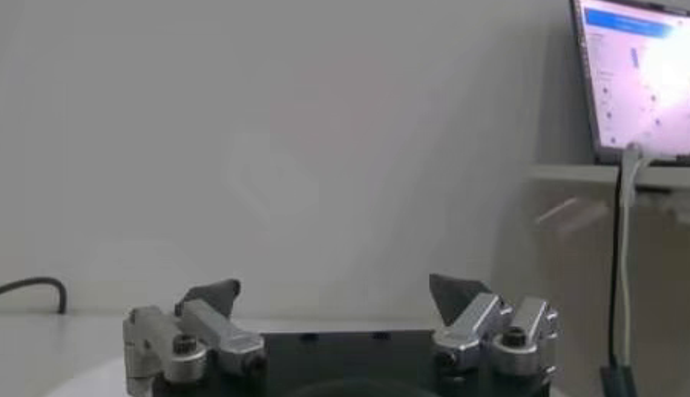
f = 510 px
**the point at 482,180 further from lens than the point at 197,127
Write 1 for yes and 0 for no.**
1

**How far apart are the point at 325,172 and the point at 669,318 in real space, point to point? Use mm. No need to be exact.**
around 450 millimetres

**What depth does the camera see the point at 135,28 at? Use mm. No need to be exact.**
around 557 millimetres

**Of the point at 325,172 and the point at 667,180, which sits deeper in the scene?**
the point at 325,172

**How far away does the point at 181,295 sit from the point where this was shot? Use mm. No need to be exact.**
around 599 millimetres

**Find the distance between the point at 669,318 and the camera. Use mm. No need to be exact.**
around 627 millimetres

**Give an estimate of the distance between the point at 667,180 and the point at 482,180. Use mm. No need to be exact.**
around 235 millimetres

